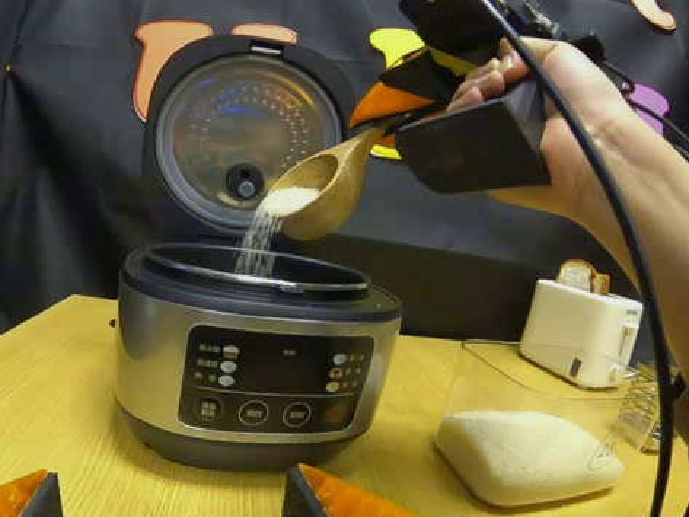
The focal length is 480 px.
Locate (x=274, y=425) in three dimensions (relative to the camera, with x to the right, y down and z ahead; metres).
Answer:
(-0.037, 0.114, 0.259)

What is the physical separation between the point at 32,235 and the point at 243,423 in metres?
0.713

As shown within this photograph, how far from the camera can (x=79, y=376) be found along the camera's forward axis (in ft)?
1.222

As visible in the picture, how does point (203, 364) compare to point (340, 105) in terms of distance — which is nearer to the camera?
point (203, 364)

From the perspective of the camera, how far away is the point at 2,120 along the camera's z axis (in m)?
0.665

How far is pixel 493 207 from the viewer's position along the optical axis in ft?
2.577

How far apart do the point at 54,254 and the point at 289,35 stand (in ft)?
2.103

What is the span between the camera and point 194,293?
24.5 centimetres

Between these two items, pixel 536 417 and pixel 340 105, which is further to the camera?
pixel 340 105

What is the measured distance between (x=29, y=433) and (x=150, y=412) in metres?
0.105

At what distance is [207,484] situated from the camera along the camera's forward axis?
0.254m

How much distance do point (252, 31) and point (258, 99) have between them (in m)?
0.443

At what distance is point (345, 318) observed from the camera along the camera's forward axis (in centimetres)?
26.9

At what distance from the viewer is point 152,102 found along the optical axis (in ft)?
1.271

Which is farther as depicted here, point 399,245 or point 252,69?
point 399,245

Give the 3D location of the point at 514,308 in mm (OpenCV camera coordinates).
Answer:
(331, 97, 835)

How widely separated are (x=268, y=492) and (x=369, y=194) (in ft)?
1.933

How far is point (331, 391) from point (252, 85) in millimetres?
327

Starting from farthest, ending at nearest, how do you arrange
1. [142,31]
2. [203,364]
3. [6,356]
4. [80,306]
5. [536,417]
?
[142,31] → [80,306] → [6,356] → [536,417] → [203,364]

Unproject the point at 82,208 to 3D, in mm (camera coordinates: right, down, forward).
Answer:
(-459, -108, 721)

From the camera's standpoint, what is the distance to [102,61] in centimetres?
70.8

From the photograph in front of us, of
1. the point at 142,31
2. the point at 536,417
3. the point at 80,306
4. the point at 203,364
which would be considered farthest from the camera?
the point at 142,31

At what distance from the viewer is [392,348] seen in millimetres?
312
